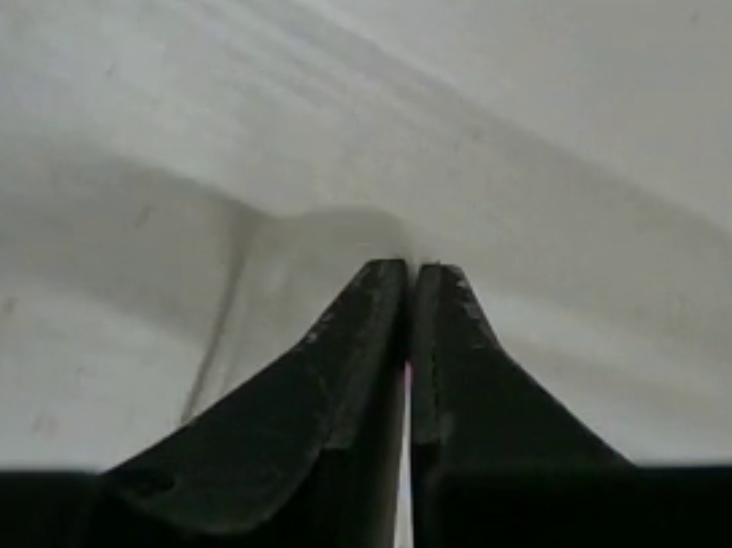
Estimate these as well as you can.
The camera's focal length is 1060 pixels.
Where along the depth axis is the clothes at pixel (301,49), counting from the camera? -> Approximately 21.0 centimetres.
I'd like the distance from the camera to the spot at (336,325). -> Approximately 11.6 centimetres.
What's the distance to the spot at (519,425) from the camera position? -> Approximately 8.7 centimetres.
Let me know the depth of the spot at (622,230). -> Approximately 27.0 centimetres.
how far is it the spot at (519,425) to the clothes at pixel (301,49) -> Approximately 13.8 centimetres.
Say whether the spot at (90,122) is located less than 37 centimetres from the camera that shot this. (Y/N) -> Y.
